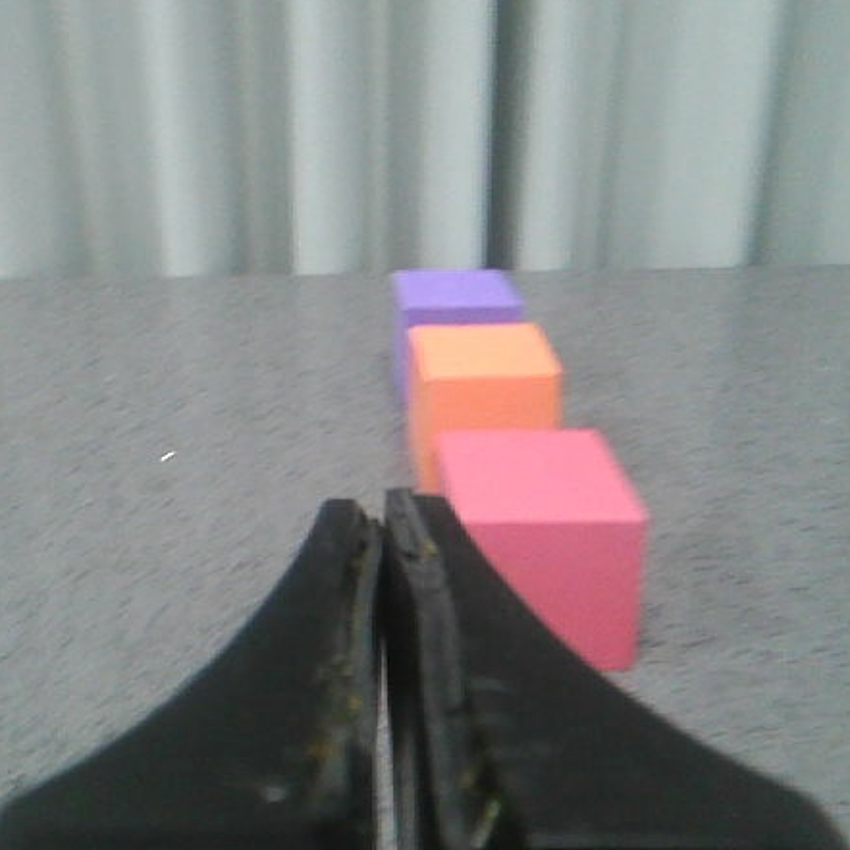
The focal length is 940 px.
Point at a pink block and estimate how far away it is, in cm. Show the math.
Location: (546, 502)
Edges: (500, 430), (635, 639)
Size in pixels = √((635 - 500)² + (639 - 430)²) = 249 px
Physical size ≈ 8.4 cm
Distance from the camera = focal length · physical size / size in pixels = 940 · 8.4 / 249 = 31.7 cm
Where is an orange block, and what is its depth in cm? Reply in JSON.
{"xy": [490, 376], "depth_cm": 39.8}
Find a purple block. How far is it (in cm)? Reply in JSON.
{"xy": [430, 295], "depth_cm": 49.7}
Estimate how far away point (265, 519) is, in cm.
40.6
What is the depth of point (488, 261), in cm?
75.6
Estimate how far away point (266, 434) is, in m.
0.476
